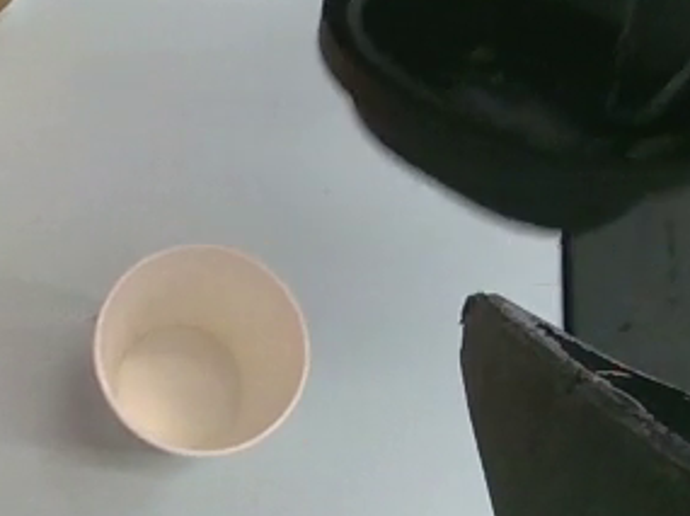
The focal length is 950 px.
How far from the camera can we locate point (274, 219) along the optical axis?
1.662 feet

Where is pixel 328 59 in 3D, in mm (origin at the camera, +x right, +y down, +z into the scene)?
(-4, -40, 193)

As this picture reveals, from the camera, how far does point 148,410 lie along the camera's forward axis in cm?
44.7

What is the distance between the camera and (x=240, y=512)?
17.75 inches

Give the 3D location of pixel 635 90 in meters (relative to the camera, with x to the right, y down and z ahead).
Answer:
(0.062, -0.037, 0.217)

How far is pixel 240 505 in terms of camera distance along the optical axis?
45.2 cm

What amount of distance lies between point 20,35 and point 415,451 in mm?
306

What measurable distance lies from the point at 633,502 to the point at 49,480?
1.240ft

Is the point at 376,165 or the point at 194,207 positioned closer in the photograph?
the point at 194,207

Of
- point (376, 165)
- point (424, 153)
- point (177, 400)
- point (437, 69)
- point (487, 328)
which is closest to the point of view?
point (487, 328)

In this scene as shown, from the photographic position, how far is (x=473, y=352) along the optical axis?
0.151 meters

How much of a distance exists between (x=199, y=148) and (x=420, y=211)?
0.126m

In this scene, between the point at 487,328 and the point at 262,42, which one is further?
the point at 262,42

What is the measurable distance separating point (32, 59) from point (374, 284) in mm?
222

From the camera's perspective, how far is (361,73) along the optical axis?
0.605 feet

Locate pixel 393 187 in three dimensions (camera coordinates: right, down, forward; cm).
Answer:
(2.5, -3.9, 53.3)

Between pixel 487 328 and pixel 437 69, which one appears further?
pixel 437 69

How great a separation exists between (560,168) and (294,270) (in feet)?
1.081

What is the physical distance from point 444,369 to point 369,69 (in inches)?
13.27

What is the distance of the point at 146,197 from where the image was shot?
49.0 cm

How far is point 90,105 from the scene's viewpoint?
0.498 metres

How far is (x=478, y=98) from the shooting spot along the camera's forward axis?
22.2cm

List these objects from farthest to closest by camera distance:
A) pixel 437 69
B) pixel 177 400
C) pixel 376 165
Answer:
pixel 376 165 > pixel 177 400 > pixel 437 69
